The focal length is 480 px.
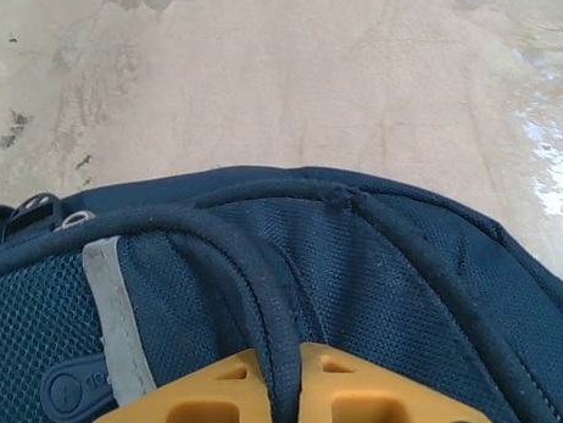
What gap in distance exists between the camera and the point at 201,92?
29.8 centimetres

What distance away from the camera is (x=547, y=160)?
0.223 m

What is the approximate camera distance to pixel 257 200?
0.414ft

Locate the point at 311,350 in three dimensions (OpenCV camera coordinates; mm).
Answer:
(5, 25, 87)

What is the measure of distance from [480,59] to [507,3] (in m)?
0.045

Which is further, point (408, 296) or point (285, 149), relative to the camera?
point (285, 149)

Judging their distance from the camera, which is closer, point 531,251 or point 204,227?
point 204,227

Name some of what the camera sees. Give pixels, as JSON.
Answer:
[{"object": "dark cord", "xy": [247, 271]}]

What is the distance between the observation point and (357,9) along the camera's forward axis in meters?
0.296

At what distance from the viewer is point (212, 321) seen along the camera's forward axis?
10.5 centimetres

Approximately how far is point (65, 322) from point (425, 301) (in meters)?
0.084

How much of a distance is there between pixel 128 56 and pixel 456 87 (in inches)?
8.70

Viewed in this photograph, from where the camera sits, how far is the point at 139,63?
0.325m

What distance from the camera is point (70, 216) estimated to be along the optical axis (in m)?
0.196

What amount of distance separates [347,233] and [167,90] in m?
0.226

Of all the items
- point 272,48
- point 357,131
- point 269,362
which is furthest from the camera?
point 272,48

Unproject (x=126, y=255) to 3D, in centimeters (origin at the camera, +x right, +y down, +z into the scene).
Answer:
(-3.7, 1.0, 11.4)

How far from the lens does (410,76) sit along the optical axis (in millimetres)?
264
